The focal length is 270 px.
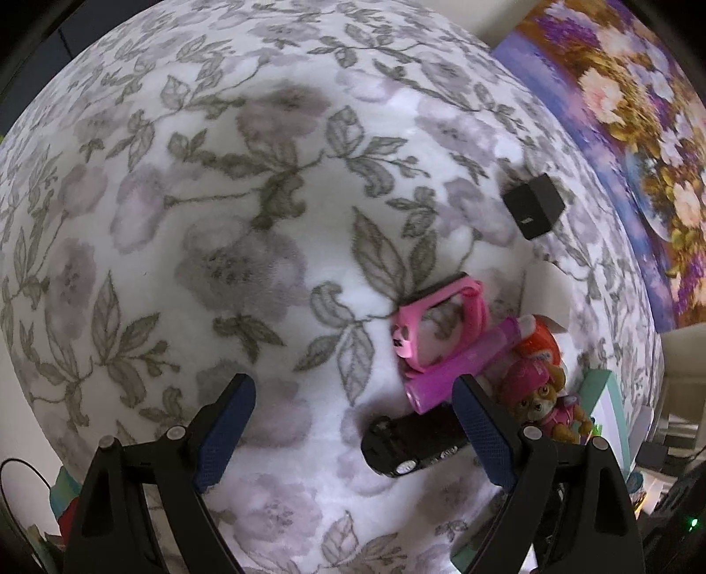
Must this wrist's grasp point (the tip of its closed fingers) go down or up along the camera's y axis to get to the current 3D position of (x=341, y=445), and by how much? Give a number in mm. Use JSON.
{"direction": "down", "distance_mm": 44}

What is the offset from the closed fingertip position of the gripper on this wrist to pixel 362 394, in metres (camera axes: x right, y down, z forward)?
(0.006, 0.015, 0.012)

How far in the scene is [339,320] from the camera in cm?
14.4

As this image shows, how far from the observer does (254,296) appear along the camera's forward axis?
0.14m

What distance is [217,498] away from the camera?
0.12 metres

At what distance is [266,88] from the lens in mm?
146

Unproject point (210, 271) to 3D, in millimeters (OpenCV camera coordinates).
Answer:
(-75, -17, 131)

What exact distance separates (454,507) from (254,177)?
0.26 m

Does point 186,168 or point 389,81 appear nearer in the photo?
point 186,168

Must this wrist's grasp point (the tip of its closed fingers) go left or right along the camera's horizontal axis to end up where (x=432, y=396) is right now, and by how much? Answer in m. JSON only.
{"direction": "right", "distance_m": 0.041}

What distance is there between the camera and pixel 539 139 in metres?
0.21

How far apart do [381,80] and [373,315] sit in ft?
0.57

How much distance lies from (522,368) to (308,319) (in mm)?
129

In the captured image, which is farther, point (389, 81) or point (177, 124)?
point (389, 81)

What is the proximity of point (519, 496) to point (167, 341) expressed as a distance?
0.16 metres

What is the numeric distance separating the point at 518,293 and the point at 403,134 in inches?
5.64

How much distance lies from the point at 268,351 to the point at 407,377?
3.06 inches

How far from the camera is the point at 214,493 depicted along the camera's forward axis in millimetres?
116

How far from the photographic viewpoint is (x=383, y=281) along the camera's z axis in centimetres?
15.1

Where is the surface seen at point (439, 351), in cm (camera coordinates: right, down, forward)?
(5.2, 2.9, 15.5)

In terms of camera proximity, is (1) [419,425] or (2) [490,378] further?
(2) [490,378]

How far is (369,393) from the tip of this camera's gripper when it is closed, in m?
0.02

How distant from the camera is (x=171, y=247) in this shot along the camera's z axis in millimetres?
126

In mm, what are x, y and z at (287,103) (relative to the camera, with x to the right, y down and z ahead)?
(-45, -140, 149)

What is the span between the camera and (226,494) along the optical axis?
0.385ft
